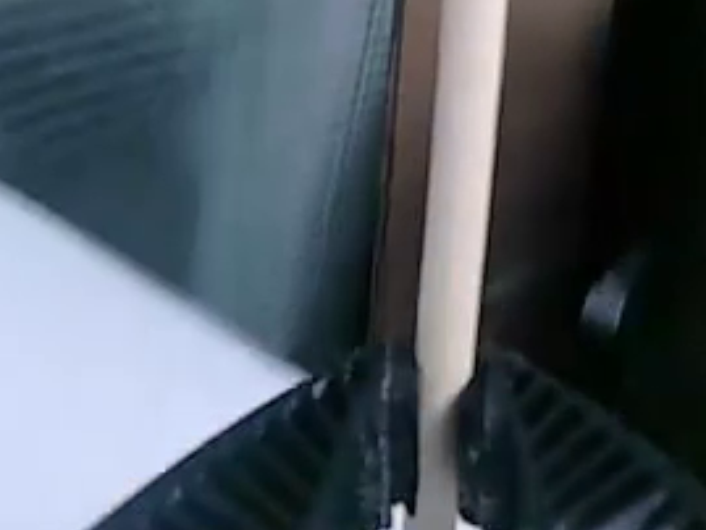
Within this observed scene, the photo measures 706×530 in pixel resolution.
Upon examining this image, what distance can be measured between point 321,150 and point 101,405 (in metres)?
0.67

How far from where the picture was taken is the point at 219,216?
112.3cm

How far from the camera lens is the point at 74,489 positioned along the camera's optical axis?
521 millimetres

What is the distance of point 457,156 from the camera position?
0.428ft

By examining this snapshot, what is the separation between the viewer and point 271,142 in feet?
3.74

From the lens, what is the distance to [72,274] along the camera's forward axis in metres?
0.64

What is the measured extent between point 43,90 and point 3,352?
0.38 m

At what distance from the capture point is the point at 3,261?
64.2 cm

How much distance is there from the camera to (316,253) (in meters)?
1.26

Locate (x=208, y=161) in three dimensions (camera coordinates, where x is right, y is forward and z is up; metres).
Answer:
(-0.130, 1.085, 0.094)

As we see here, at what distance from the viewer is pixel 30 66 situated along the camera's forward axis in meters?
0.90

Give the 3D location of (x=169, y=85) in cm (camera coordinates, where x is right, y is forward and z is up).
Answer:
(-15.5, 101.1, 15.2)

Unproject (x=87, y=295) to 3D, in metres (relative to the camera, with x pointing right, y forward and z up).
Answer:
(-0.136, 0.629, -0.015)

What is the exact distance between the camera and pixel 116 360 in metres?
0.59
